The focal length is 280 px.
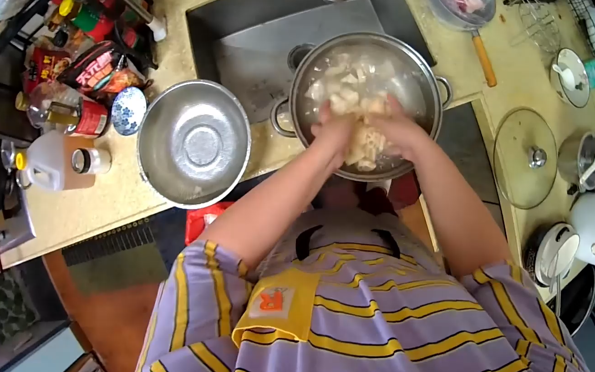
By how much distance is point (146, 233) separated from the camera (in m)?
1.48

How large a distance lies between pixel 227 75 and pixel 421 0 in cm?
60.7

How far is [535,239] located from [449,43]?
57.0cm

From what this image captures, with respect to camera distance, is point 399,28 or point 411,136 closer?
point 411,136

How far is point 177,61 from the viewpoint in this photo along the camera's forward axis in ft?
1.94

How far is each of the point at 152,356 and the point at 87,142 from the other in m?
0.68

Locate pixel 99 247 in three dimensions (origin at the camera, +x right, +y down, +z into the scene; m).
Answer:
(-1.321, 0.443, 1.488)

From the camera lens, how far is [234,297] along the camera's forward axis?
29.1cm

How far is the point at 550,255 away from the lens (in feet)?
1.61

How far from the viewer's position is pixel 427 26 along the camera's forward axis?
56.0cm

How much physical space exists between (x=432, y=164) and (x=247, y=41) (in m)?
0.67

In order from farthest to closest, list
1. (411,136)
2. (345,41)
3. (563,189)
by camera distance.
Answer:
(563,189)
(345,41)
(411,136)

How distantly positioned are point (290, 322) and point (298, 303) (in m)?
0.03

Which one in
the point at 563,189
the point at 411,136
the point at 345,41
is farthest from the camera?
the point at 563,189

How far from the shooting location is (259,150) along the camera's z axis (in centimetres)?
60.5

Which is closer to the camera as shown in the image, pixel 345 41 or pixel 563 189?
pixel 345 41

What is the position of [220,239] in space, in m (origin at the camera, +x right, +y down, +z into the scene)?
(-0.100, 0.069, 0.347)

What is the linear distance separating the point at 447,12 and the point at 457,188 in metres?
0.45

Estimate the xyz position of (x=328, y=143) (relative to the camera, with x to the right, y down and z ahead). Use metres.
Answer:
(0.048, -0.064, 0.428)

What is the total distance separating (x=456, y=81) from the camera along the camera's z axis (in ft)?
1.87

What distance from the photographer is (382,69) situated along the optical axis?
540mm

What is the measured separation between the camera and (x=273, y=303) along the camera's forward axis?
0.815 ft
